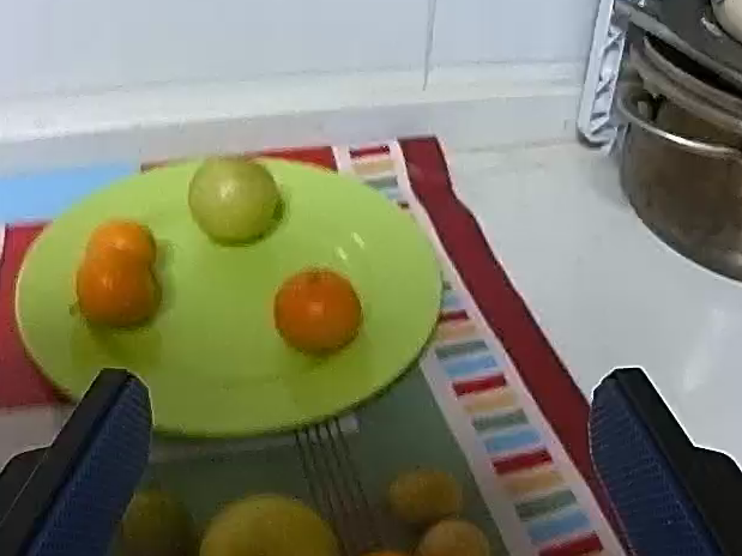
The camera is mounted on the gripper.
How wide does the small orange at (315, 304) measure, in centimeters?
4.1

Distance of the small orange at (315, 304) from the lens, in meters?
0.334

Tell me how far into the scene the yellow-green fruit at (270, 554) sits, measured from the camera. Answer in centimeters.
21.0

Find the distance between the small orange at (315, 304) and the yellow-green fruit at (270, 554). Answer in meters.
0.138

